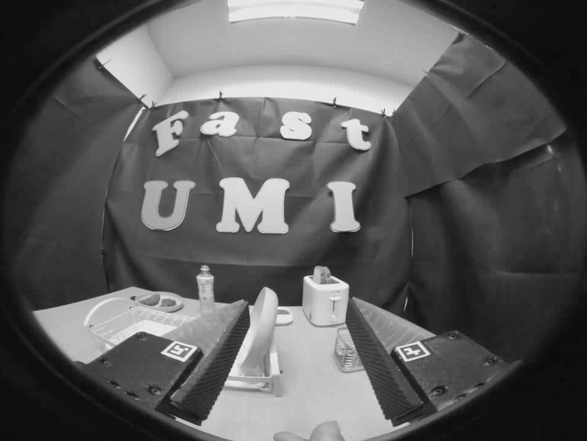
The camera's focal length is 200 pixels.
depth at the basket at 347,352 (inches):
11.0
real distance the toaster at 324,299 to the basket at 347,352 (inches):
10.7
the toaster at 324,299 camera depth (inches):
21.7
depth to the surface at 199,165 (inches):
35.5
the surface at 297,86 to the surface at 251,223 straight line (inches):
46.9
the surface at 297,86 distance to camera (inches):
44.0
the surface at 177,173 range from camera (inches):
34.5
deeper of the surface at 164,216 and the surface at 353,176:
surface at 353,176
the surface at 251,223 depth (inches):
35.4
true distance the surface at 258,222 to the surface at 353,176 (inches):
22.4
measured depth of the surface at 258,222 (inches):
35.7
